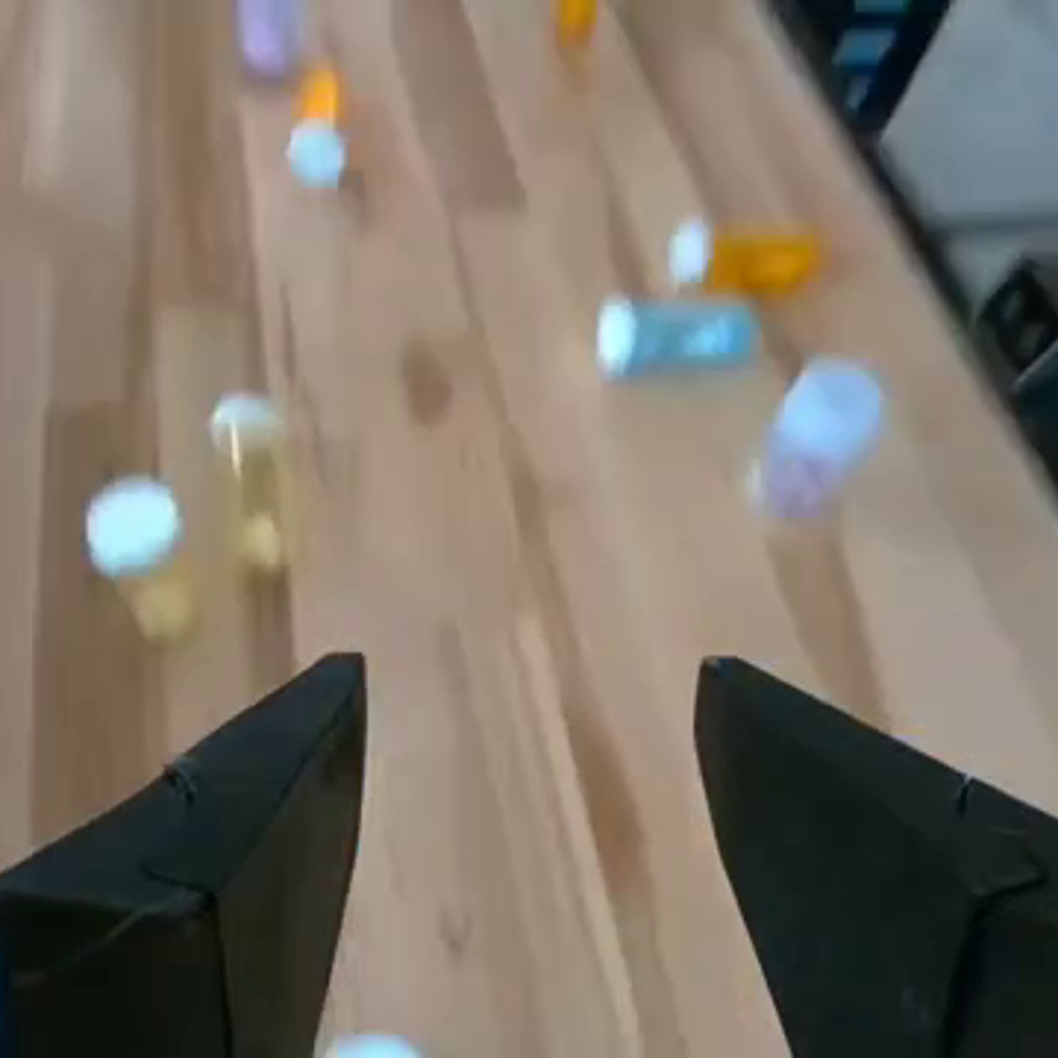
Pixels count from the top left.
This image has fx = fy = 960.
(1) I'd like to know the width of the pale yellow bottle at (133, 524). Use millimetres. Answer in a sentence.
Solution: The estimated width of the pale yellow bottle at (133, 524) is 24 mm.
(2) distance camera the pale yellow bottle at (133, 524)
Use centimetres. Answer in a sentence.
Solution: In this image, the depth of the pale yellow bottle at (133, 524) is roughly 27.9 cm.
